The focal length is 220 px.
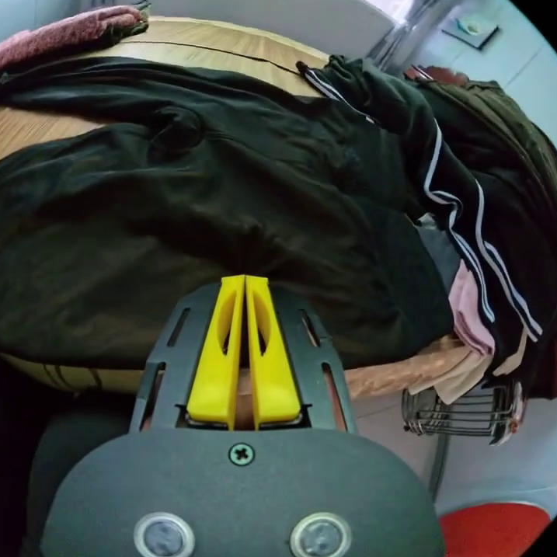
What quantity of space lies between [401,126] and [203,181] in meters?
0.469

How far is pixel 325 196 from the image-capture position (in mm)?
211

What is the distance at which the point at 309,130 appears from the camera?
0.277 metres

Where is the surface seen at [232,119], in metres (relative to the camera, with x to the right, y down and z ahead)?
(-0.047, -0.188, 0.214)

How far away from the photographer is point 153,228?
0.137 metres

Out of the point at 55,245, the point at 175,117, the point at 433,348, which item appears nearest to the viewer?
the point at 55,245

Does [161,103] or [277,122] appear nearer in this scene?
[161,103]

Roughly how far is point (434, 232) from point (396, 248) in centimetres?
15.8

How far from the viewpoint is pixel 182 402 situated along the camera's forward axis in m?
0.055

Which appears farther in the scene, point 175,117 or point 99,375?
point 175,117

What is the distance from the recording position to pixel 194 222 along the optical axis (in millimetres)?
149

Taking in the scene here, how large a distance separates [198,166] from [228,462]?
20.2 centimetres

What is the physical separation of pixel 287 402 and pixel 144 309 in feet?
0.353

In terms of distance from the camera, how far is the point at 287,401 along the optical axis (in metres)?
0.061

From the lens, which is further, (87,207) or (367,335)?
(367,335)

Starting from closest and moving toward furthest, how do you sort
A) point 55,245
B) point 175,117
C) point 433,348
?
1. point 55,245
2. point 175,117
3. point 433,348

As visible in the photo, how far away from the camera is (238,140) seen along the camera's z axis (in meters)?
0.200

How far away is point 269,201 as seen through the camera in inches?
7.39

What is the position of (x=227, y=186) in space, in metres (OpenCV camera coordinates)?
(-0.042, -0.079, 0.174)

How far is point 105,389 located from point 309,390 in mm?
165

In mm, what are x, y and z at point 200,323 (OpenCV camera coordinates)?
(-32, 18, 84)

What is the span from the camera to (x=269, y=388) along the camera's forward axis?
0.064 m

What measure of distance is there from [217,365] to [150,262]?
0.101 m
